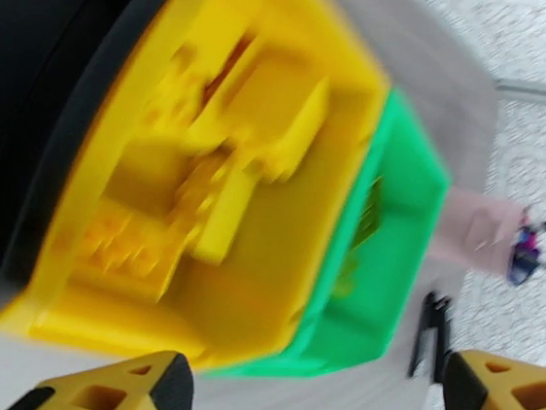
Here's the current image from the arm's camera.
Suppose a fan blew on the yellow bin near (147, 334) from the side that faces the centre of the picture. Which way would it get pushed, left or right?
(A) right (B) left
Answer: (B) left
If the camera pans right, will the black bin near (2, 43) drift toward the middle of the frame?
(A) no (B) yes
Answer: (A) no
